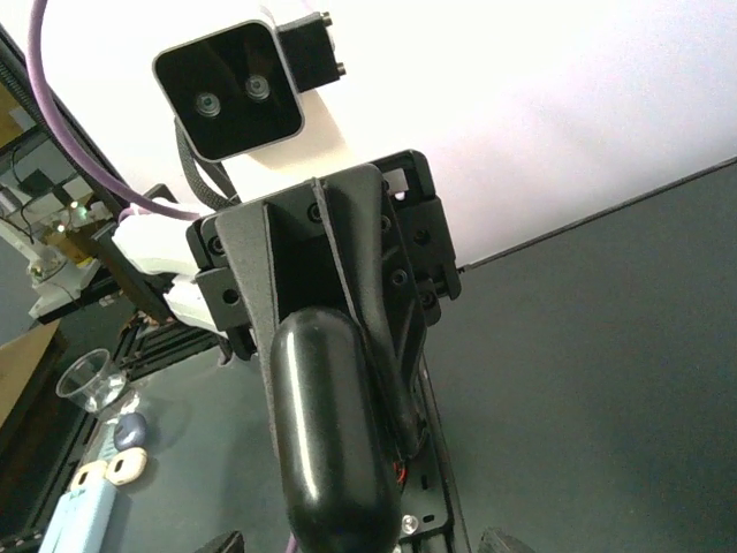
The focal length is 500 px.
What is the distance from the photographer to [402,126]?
64.1cm

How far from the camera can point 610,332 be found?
1.684 ft

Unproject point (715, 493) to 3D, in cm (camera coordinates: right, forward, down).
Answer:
(25.2, 36.8, 15.8)

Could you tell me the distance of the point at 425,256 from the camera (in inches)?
7.83

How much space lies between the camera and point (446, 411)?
522mm

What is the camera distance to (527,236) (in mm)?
751

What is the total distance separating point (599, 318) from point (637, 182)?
0.288 m

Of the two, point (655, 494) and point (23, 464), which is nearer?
point (655, 494)

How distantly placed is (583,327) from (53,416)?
242.5cm

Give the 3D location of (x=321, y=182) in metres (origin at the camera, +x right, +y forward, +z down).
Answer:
(-0.017, 0.178, -0.034)

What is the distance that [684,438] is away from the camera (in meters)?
0.407

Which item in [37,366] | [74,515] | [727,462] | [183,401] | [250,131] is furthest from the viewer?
[37,366]

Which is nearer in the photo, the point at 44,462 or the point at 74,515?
the point at 74,515

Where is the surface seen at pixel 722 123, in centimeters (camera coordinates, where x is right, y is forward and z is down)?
(47.0, 67.6, -20.3)

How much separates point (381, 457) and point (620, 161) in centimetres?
70.3

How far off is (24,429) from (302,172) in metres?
2.564

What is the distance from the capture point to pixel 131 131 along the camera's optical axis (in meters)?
0.613

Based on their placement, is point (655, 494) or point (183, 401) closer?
point (655, 494)

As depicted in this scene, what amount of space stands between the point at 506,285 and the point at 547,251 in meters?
0.073

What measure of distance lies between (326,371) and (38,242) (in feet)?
4.275

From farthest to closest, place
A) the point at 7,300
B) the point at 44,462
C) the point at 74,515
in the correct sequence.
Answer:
the point at 7,300
the point at 44,462
the point at 74,515

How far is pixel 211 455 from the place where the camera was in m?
0.612

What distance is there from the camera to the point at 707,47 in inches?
24.31
